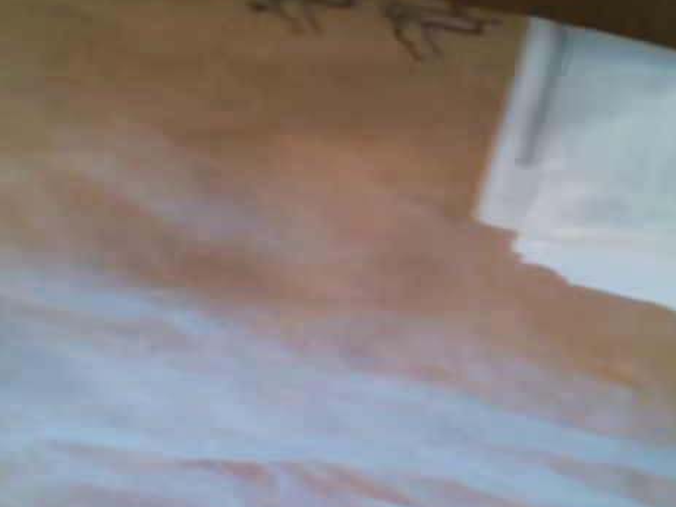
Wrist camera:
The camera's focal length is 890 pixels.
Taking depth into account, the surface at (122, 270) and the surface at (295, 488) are 9.3 centimetres apart.
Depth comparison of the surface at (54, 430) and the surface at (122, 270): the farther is the surface at (54, 430).
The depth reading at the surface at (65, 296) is 24.3 centimetres.
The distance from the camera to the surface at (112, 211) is 21.7 centimetres.
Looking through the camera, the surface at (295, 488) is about 27.6 centimetres away.
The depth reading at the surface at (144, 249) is 22.3 centimetres.
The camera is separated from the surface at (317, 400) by 24.6 centimetres.
